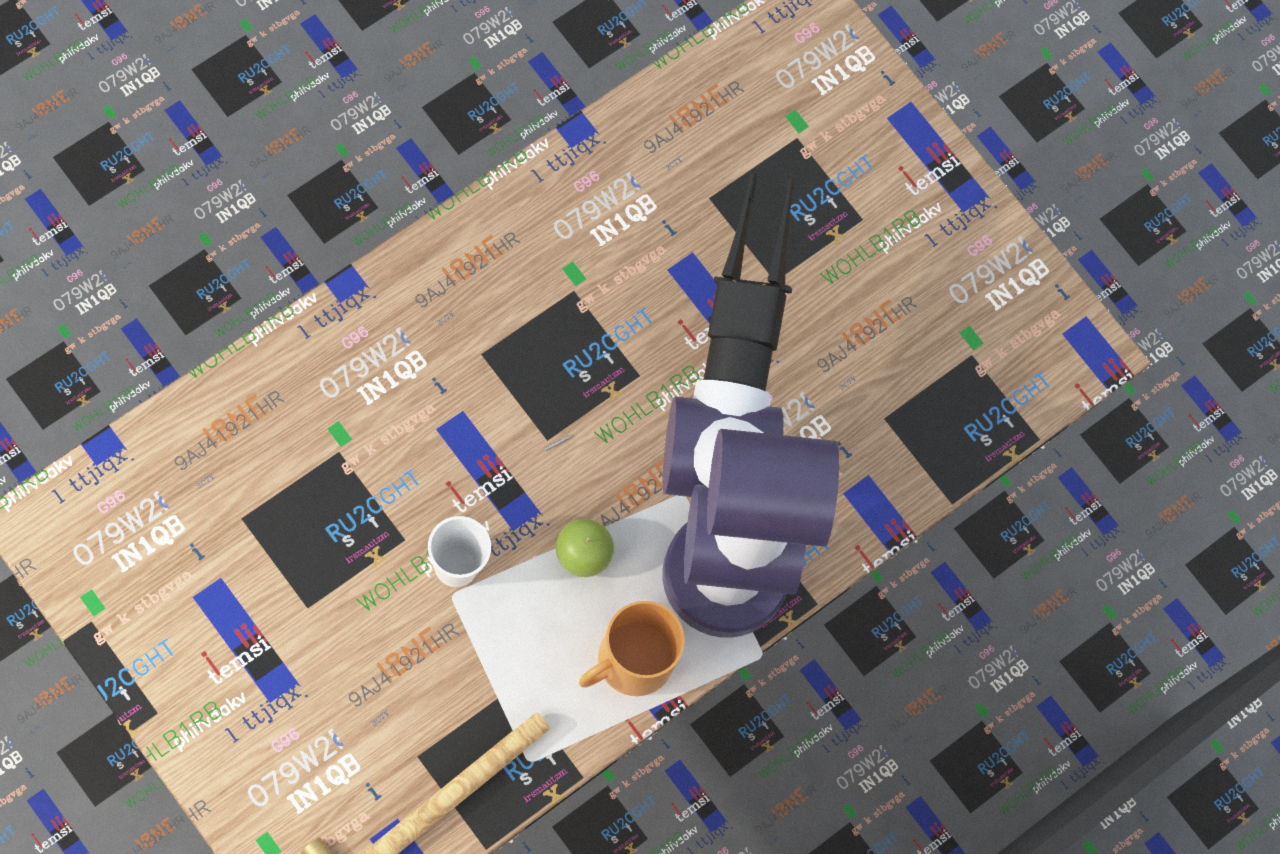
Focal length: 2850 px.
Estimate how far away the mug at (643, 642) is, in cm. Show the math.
Actual span ≈ 10.5 cm
Opposite edges: (618, 690), (662, 606)
Span in the image = √((662 − 618)² + (690 − 606)²) = 95 px
Distance = focal length × actual span ÷ span in the image = 2850 × 10.5 ÷ 95 = 315.0 cm
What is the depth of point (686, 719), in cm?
394.3
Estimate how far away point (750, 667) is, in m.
3.974
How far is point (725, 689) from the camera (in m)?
3.961
